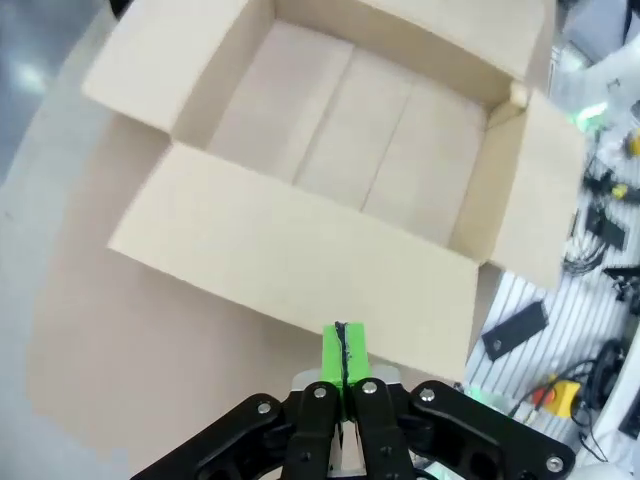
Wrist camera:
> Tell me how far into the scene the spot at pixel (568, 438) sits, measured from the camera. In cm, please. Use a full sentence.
The spot at pixel (568, 438) appears at a camera distance of 62.0 cm.
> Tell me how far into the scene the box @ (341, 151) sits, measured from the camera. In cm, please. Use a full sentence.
The box @ (341, 151) appears at a camera distance of 45.3 cm.
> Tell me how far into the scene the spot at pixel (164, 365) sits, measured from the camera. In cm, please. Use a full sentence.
The spot at pixel (164, 365) appears at a camera distance of 43.0 cm.
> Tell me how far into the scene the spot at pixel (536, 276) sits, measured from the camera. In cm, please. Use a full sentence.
The spot at pixel (536, 276) appears at a camera distance of 36.6 cm.
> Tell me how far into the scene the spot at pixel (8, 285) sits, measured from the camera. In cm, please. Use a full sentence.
The spot at pixel (8, 285) appears at a camera distance of 122.6 cm.
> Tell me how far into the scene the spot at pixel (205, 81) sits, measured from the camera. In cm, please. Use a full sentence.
The spot at pixel (205, 81) appears at a camera distance of 35.5 cm.
